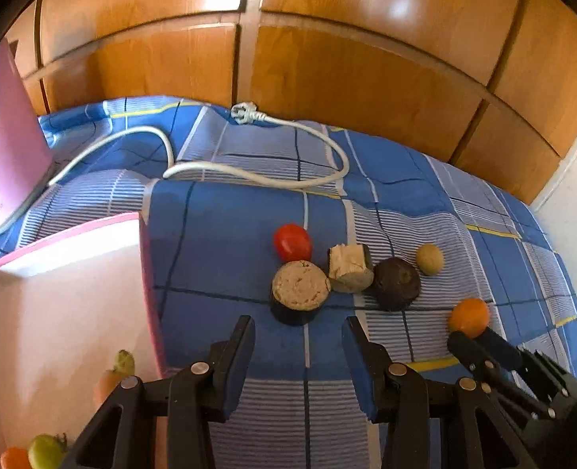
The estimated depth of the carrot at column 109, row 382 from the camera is 3 inches.
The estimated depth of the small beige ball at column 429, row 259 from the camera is 7 inches.
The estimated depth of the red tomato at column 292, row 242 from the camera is 6 inches.
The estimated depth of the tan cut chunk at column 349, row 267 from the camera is 6 inches.
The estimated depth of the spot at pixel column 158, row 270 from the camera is 6 inches.
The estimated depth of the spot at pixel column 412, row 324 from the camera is 6 inches.
